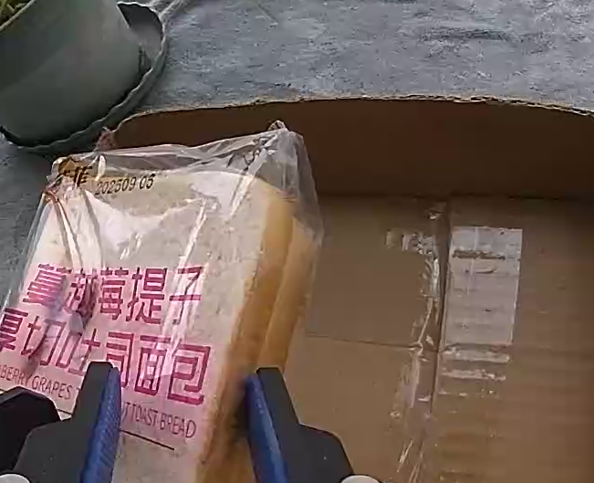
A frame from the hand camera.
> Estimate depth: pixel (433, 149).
250 millimeters
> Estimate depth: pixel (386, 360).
243 millimeters
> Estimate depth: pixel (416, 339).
244 millimeters
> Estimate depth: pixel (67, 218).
146 millimeters
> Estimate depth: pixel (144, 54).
396 millimeters
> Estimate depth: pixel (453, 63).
321 millimeters
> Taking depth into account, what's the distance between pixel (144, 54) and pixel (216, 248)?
325 millimeters
